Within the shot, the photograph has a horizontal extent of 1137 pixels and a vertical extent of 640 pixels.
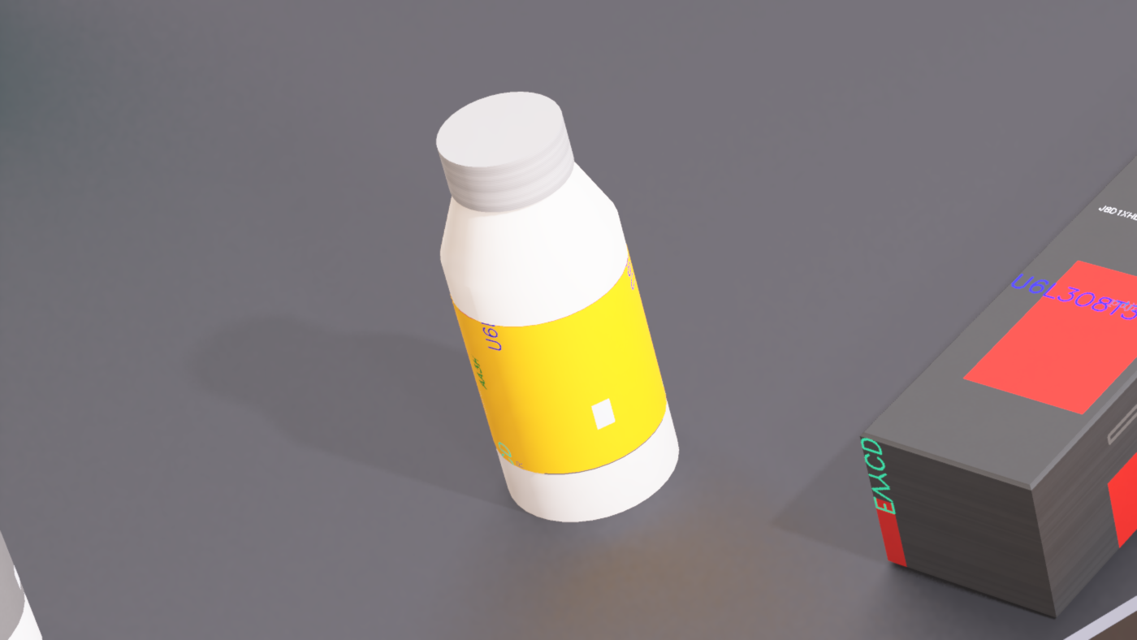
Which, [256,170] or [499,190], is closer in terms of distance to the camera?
[499,190]

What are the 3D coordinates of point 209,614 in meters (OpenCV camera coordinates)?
(-0.087, 0.072, 0.976)

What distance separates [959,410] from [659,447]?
91mm

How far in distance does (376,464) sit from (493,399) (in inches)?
2.38

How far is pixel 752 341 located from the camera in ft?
3.331

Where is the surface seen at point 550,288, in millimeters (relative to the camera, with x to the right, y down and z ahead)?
(-4, -7, 932)

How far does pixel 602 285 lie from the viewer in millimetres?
939

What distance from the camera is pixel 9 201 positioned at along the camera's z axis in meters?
1.147

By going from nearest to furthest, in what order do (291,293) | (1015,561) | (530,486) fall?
(1015,561)
(530,486)
(291,293)

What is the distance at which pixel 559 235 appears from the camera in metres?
0.930

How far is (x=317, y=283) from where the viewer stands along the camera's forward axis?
1.079 metres

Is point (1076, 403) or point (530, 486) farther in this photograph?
point (530, 486)

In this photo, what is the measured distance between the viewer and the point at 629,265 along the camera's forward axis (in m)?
0.951

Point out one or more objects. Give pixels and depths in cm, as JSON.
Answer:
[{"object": "bottle", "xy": [551, 314], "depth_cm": 93.6}]

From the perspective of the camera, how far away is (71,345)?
1081 millimetres

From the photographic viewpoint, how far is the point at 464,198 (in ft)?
3.050

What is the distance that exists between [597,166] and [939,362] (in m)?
0.192

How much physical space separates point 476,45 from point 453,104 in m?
0.029
